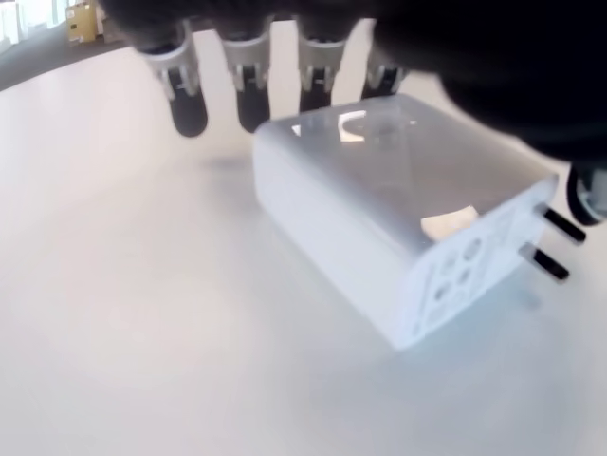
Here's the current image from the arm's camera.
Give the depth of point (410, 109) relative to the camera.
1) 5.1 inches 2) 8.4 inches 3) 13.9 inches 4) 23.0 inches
1) 5.1 inches
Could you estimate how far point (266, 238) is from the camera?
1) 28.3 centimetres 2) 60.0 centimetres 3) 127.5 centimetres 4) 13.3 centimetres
4) 13.3 centimetres
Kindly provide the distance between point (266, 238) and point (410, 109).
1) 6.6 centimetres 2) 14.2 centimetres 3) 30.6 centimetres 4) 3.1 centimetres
1) 6.6 centimetres
